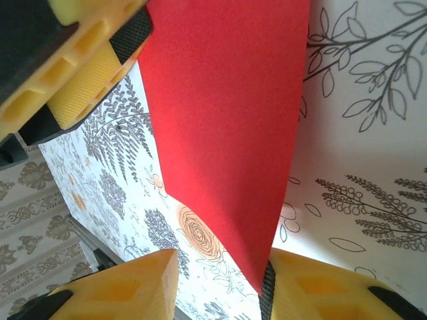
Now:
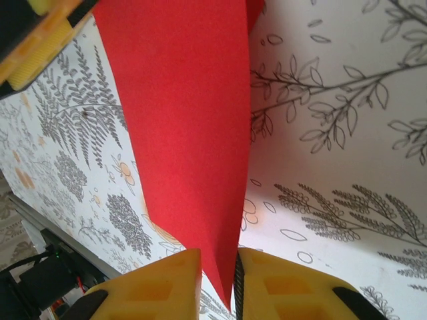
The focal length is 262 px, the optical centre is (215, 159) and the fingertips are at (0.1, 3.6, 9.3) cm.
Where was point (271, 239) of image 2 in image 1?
[319, 251]
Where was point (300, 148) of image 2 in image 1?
[344, 128]
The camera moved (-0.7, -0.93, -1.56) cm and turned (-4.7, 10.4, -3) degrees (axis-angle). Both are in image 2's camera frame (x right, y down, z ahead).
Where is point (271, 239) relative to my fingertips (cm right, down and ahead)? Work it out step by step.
Match in image 1: (319, 251)
Lens distortion: small
With the camera's turn undone = (319, 251) rotated by (4.7, -10.4, 3) degrees = (261, 227)
Parallax in y = 227 − 239 = -12 px
Pixels from centre = 227 − 159 = 68 px
Depth = (focal length × move down − pixels from centre × move ahead) / parallax = (262 × (-0.93) − 68 × (-1.56)) / (-12) = (-243.66 − (-106.08)) / (-12) = -137.58 / (-12) = 11.5 cm
Right of the camera = (x − centre x) × depth / focal length = (271 − 215) × 11.5 / 262 = 2.5 cm
Down from the camera = (y − centre y) × depth / focal length = (239 − 159) × 11.5 / 262 = 3.5 cm
From the fingertips = (right, down, depth) − fingertips = (2.5, 3.5, 11.5) − (0.1, 3.6, 9.3) = (2.4, -0.1, 2.2) cm
Between the fingers? no
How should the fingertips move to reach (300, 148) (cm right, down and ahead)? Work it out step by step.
Match in image 1: (344, 128)
Lens distortion: small
With the camera's turn undone = (344, 128) rotated by (4.7, -10.4, 3) degrees = (292, 114)
Parallax in y = 114 − 148 = -34 px
Pixels from centre = 114 − 159 = -45 px
Depth = (focal length × move down − pixels from centre × move ahead) / parallax = (262 × (-0.93) − (-45) × (-1.56)) / (-34) = (-243.66 − 70.2) / (-34) = -313.86 / (-34) = 9.2 cm
Right of the camera = (x − centre x) × depth / focal length = (300 − 215) × 9.2 / 262 = 3.0 cm
Down from the camera = (y − centre y) × depth / focal length = (148 − 159) × 9.2 / 262 = -0.4 cm
From the fingertips = (right, down, depth) − fingertips = (3.0, -0.4, 9.2) − (0.1, 3.6, 9.3) = (2.9, -4.0, -0.1) cm
Between the fingers? no
